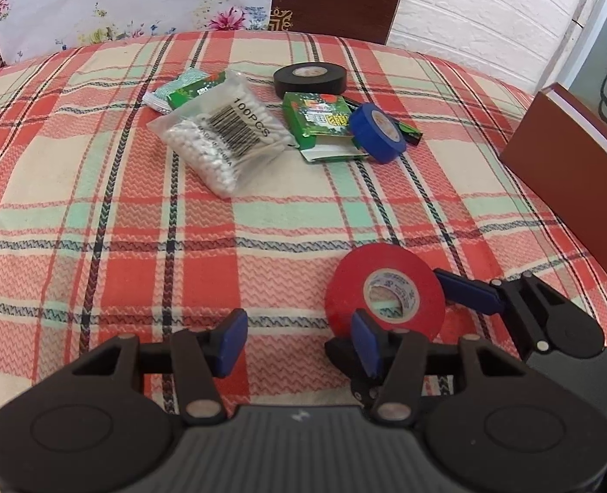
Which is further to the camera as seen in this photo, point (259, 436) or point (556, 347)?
point (556, 347)

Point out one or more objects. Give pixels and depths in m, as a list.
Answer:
- black tape roll (310, 79): 0.283 m
- blue tape roll (376, 133): 0.246 m
- cotton swab bag (225, 135): 0.198 m
- green box (320, 120): 0.261 m

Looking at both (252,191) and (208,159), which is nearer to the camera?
(208,159)

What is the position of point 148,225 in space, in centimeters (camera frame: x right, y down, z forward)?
(-10.1, -1.3, 19.3)

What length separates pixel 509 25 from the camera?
1.483ft

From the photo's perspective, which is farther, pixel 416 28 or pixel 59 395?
pixel 416 28

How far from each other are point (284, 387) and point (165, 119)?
0.175m

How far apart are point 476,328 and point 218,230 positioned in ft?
0.605

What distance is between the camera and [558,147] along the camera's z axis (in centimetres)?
25.7

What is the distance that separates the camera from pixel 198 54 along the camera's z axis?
325mm

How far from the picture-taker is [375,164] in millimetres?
271

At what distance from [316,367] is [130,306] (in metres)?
0.108

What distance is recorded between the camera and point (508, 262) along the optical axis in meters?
0.233

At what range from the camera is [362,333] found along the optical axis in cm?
11.8

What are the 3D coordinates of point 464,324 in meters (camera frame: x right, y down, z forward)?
(0.108, 0.052, 0.194)

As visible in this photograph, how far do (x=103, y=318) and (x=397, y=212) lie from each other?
0.215 m

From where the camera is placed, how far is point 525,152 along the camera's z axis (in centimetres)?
29.6

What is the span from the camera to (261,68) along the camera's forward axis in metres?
0.329
